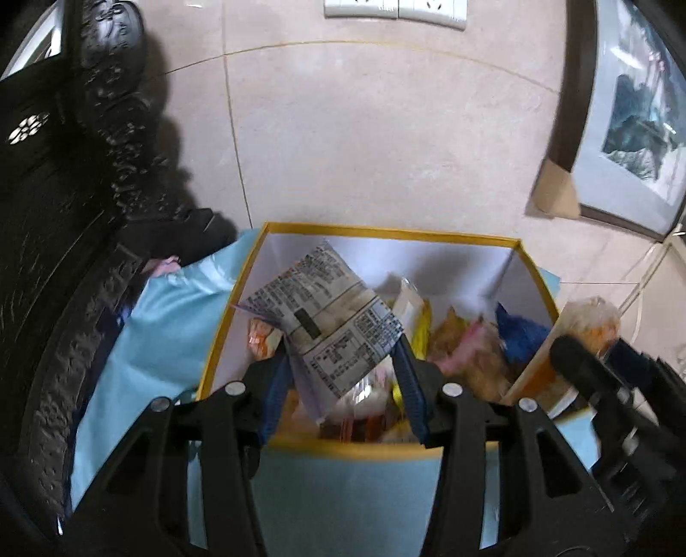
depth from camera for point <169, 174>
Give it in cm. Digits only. 27.2
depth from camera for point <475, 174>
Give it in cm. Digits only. 33.4
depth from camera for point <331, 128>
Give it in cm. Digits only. 30.3
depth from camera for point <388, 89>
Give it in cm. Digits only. 26.2
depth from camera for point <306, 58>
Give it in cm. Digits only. 23.6
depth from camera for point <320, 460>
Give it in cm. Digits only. 21.3
